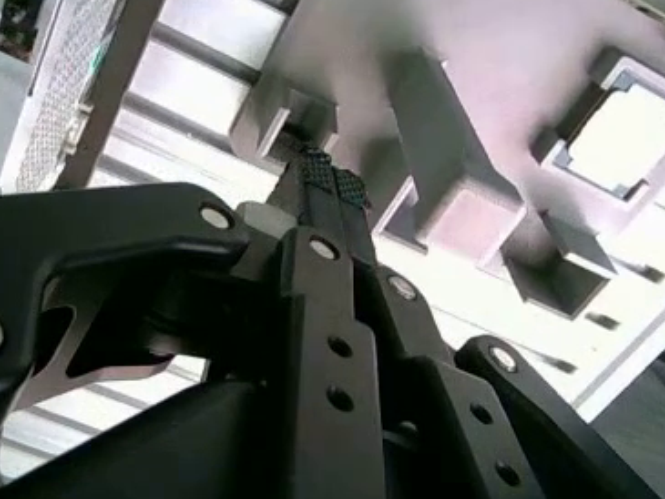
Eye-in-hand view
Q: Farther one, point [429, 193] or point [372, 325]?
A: point [429, 193]
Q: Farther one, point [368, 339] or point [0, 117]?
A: point [0, 117]
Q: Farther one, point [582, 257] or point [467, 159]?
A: point [582, 257]
